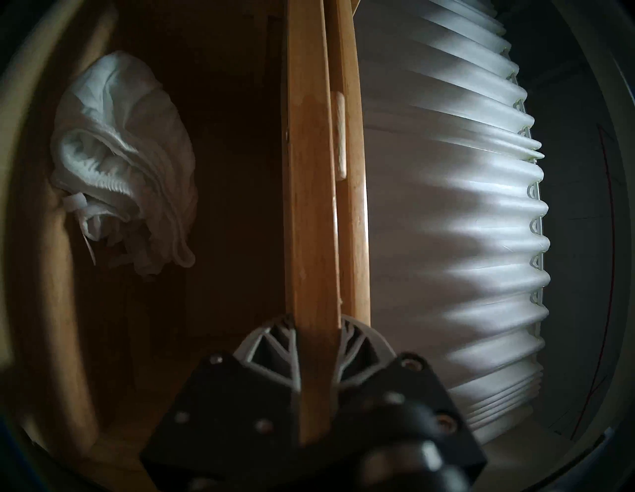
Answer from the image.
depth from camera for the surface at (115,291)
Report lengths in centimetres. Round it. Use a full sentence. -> Looking through the camera, the surface at (115,291) is about 19cm away.
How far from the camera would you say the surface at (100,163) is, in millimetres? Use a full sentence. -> The surface at (100,163) has a depth from the camera of 139mm.
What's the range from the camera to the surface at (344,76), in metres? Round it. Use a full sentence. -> In camera coordinates, the surface at (344,76) has a depth of 0.16m.
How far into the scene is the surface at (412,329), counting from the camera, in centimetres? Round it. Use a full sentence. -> The surface at (412,329) is at a depth of 115cm.
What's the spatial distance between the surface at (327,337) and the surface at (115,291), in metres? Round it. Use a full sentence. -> The distance from the surface at (327,337) to the surface at (115,291) is 0.20m.
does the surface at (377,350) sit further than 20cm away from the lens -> No
